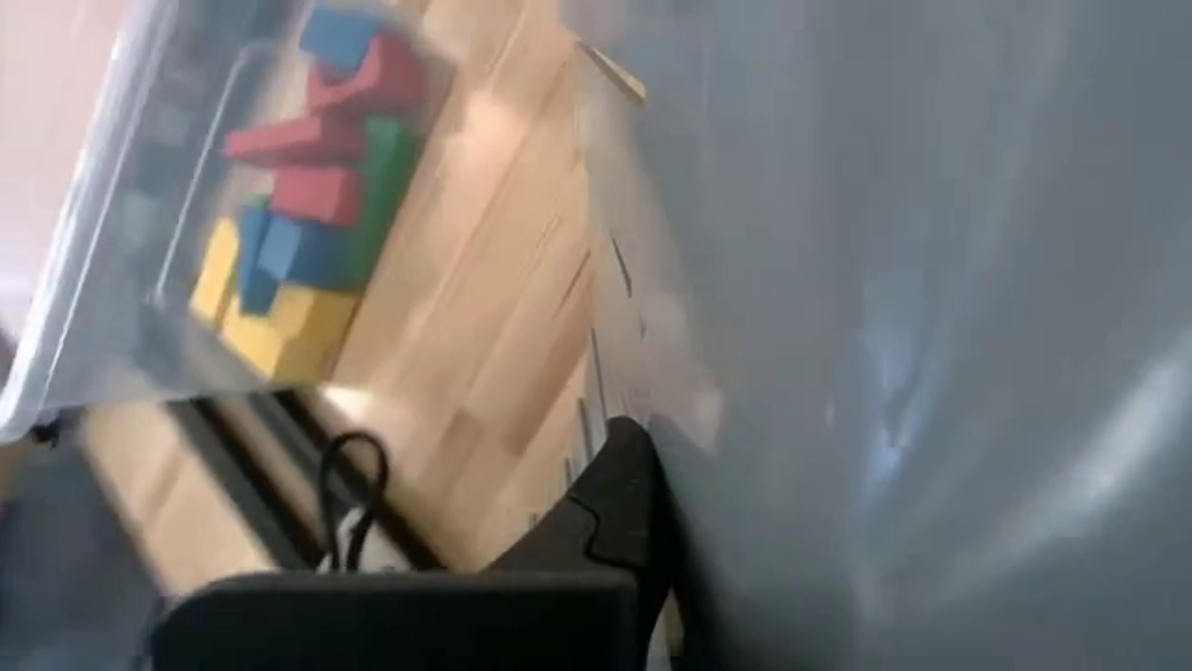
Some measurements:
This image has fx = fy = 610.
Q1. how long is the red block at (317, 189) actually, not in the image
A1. 4.5 centimetres

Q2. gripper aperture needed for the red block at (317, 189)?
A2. 2.8 centimetres

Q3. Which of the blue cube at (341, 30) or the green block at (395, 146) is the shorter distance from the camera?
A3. The blue cube

